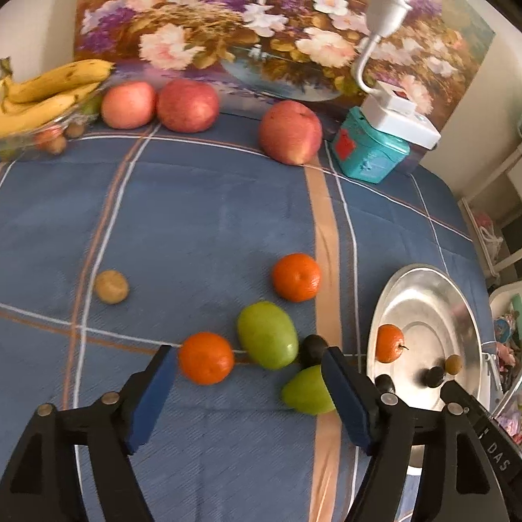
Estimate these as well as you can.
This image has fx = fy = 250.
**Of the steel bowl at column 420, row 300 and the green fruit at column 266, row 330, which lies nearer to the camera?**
green fruit

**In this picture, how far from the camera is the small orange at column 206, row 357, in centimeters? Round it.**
15

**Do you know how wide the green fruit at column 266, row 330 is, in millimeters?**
38

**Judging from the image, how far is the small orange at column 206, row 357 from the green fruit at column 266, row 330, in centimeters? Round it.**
4

